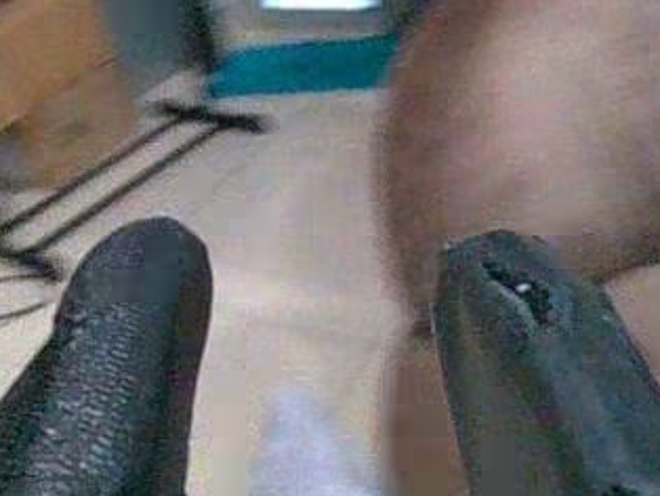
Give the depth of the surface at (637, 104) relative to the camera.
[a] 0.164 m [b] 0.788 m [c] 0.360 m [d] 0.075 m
b
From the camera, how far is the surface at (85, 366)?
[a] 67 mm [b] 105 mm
a
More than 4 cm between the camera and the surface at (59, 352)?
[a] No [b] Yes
b
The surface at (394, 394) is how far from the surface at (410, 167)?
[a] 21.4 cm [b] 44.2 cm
a
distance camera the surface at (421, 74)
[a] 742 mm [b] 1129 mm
a
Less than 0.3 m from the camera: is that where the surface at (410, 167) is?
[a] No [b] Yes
a
